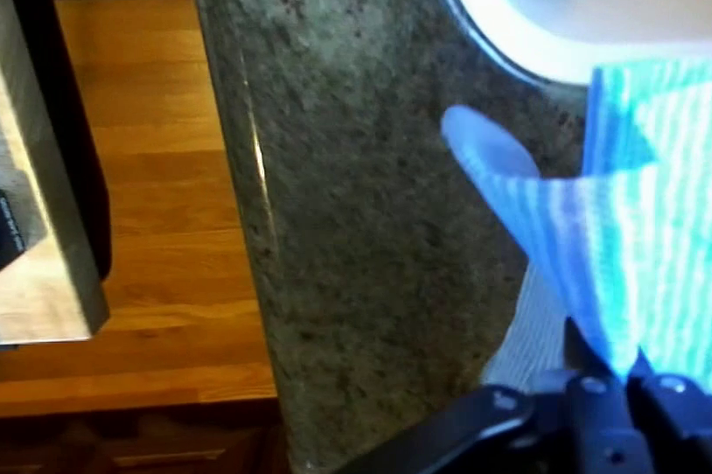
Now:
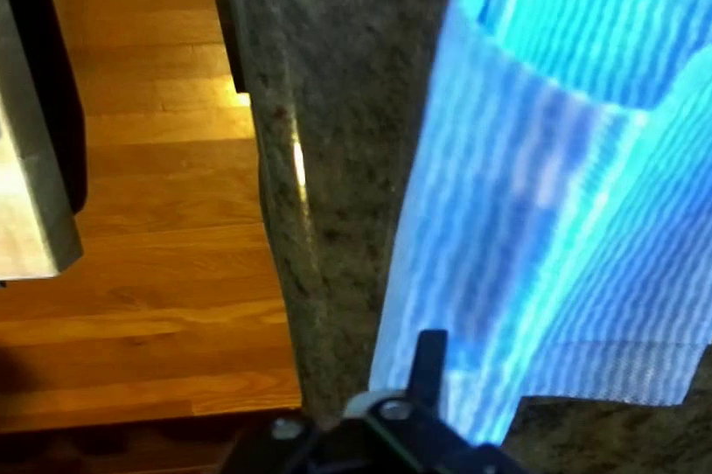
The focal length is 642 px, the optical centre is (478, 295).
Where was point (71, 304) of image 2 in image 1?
hidden
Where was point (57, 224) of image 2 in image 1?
[90, 298]
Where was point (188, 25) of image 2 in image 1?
[195, 42]
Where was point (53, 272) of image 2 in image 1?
[87, 335]
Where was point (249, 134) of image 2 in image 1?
hidden
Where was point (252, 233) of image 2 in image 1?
hidden
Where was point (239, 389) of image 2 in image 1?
[243, 379]
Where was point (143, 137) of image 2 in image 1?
[152, 146]
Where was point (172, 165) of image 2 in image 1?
[180, 172]
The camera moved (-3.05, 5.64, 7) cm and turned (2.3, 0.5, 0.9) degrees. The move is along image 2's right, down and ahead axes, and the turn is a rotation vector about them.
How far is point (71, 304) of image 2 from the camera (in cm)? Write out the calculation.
In image 1: hidden, so can't triangulate
Depth by eye ≈ 121.4 cm
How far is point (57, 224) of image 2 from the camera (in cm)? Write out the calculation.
In image 1: (90, 298)
Lens distortion: small
With the camera's turn undone = (90, 298) rotated by (-2.3, -0.5, -0.9) degrees = (82, 330)
Parallax in y = 330 − 224 = 106 px
Pixels from centre = 330 − 295 = 35 px
Depth = (focal length × move down − pixels from centre × move ahead) ÷ parallax = (642 × 5.64 − 35 × 7) ÷ 106 = (3620.88 − 245) ÷ 106 = 3375.88 ÷ 106 = 31.8 cm
